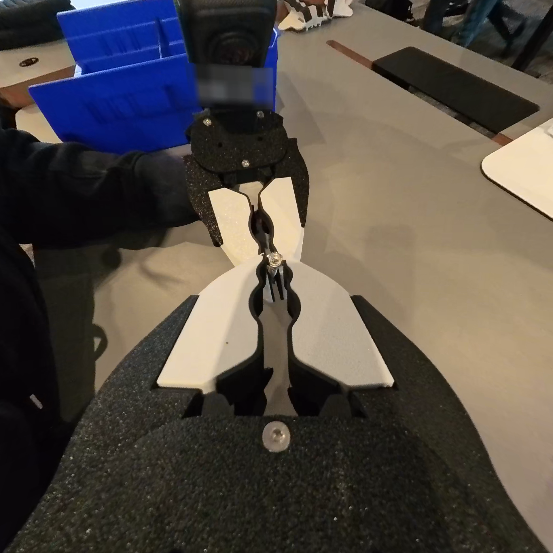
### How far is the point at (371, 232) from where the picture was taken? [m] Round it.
It's roughly 0.26 metres from the lens.

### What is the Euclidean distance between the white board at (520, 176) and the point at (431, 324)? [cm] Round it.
23 centimetres

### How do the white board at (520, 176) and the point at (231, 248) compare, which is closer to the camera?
The point at (231, 248) is nearer the lens.

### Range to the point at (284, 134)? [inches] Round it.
Roughly 7 inches.

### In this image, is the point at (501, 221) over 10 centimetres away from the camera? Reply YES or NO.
YES

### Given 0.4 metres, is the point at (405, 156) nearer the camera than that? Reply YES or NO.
YES

